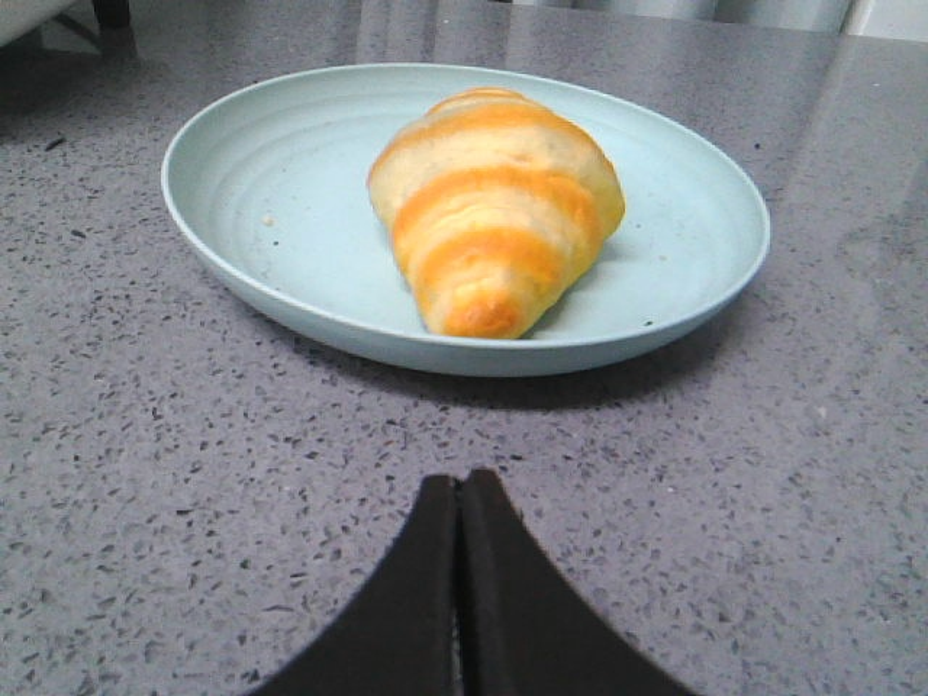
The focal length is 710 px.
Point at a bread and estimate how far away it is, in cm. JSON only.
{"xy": [493, 203], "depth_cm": 20.5}
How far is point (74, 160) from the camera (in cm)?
28.3
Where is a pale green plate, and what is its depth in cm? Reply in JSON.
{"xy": [263, 190], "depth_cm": 26.7}
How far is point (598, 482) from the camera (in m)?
0.178
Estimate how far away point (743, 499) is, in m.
0.178
